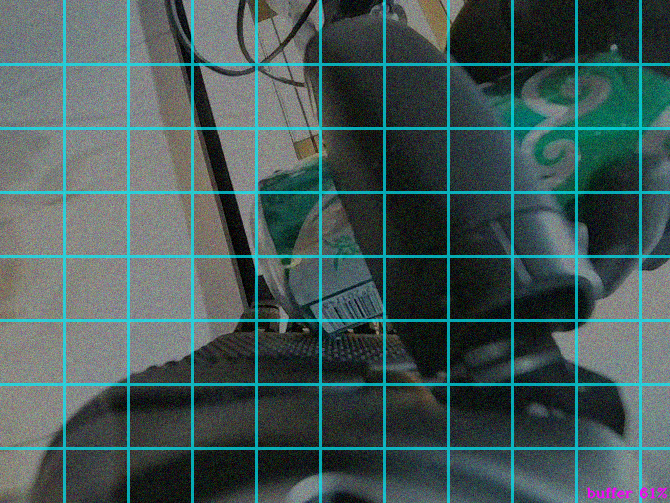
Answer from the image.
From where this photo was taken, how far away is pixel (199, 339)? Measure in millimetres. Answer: 317mm
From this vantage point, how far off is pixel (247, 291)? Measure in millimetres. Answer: 324mm
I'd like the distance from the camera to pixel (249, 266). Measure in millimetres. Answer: 329mm
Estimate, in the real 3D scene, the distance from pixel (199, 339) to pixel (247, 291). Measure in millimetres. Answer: 65mm
